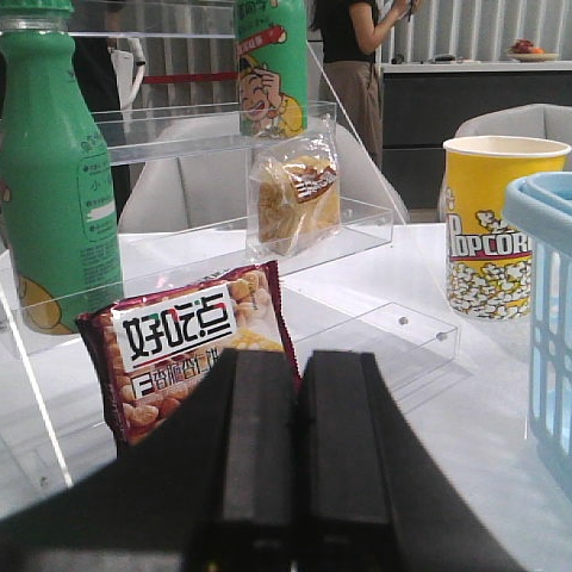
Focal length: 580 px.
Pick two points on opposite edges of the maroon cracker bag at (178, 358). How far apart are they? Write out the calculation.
Real size ≈ 13.4 cm
Edge pixels: (99, 382), (285, 327)
Size in pixels = √((285 - 99)² + (382 - 327)²) = 194 px
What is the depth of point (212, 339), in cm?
37.8
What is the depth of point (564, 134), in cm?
116.7
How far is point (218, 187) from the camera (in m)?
1.048
